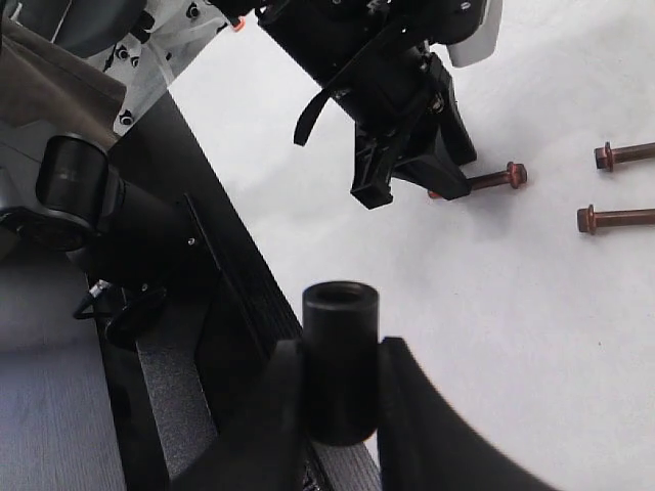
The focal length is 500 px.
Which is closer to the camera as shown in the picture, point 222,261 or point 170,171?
point 222,261

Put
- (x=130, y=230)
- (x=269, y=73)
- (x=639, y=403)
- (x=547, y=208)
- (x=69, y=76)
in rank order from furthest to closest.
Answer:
(x=69, y=76) → (x=269, y=73) → (x=130, y=230) → (x=547, y=208) → (x=639, y=403)

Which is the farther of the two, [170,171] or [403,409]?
[170,171]

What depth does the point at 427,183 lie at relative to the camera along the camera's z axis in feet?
1.153

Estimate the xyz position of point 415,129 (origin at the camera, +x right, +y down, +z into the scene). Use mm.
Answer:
(54, -63, 333)

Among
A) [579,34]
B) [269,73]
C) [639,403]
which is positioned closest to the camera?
[639,403]

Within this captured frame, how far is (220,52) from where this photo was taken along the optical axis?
68.6 centimetres

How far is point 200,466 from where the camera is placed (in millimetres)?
74

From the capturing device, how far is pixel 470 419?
325 mm

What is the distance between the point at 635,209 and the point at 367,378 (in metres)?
0.289

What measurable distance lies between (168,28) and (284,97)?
232.4cm

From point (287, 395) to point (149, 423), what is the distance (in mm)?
439

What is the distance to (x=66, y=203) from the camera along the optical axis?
427mm

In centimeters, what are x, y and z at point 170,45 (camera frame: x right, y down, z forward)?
(-77.1, -84.6, 239.6)

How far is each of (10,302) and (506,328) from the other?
26.90 inches

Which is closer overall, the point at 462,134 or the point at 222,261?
the point at 462,134

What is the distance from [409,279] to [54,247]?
315 mm

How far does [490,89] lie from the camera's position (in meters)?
0.421

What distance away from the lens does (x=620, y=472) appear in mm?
273

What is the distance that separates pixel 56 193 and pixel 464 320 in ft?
1.126

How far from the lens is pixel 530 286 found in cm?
33.8

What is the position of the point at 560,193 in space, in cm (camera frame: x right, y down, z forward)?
(15.7, -2.2, 35.3)

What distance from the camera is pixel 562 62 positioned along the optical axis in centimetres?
39.4
